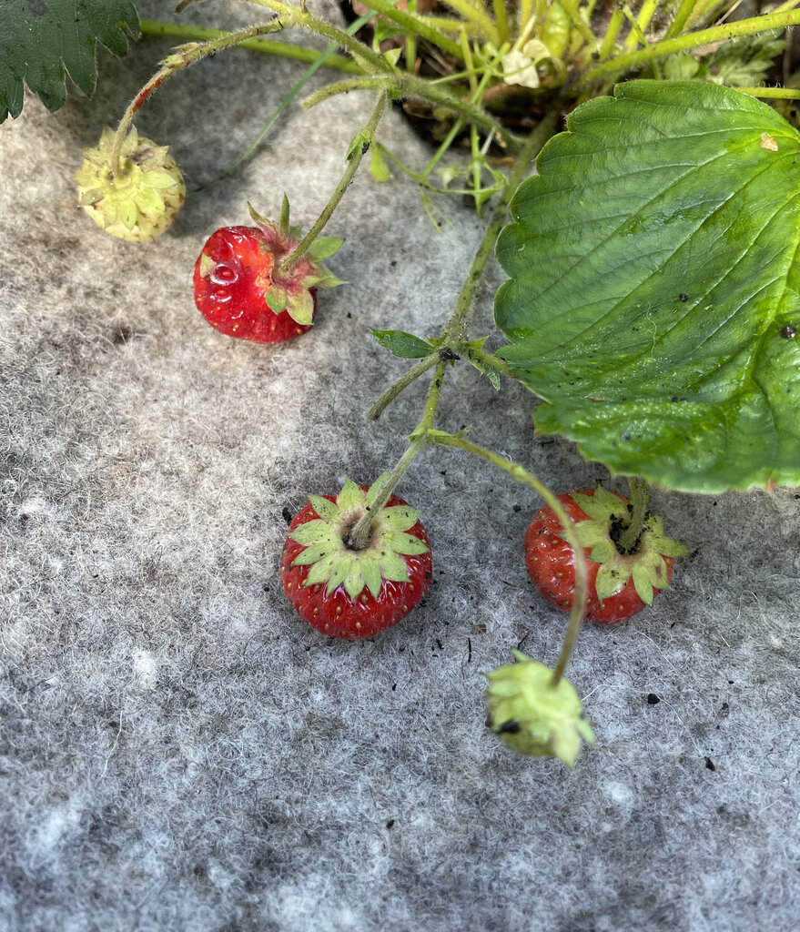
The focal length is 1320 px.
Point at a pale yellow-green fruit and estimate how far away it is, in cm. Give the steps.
Position in the image: (130, 187)
Endpoints: (84, 149), (172, 223)
Apparent size = √((172 − 84)² + (223 − 149)²) = 115 px
Physical size ≈ 2.2 cm
Distance from the camera = focal length × physical size ÷ apparent size = 1320 × 2.2 ÷ 115 = 25.3 cm
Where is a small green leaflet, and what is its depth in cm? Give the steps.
Position in the image: (402, 343)
Endpoints: (369, 333), (432, 351)
Apparent size = √((432 − 369)² + (351 − 333)²) = 66 px
Physical size ≈ 1.2 cm
Distance from the camera = focal length × physical size ÷ apparent size = 1320 × 1.2 ÷ 66 = 24.0 cm
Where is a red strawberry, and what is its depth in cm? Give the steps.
Position in the image: (602, 554)
Endpoints: (525, 534), (671, 577)
Apparent size = √((671 − 525)² + (577 − 534)²) = 152 px
Physical size ≈ 2.8 cm
Distance from the camera = focal length × physical size ÷ apparent size = 1320 × 2.8 ÷ 152 = 24.3 cm
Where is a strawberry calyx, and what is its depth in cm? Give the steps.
Position in the image: (349, 558)
Endpoints: (297, 541), (425, 543)
Apparent size = √((425 − 297)² + (543 − 541)²) = 128 px
Physical size ≈ 2.3 cm
Distance from the camera = focal length × physical size ÷ apparent size = 1320 × 2.3 ÷ 128 = 23.7 cm
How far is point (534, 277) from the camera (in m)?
0.247
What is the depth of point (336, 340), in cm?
27.3
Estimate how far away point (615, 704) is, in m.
0.246
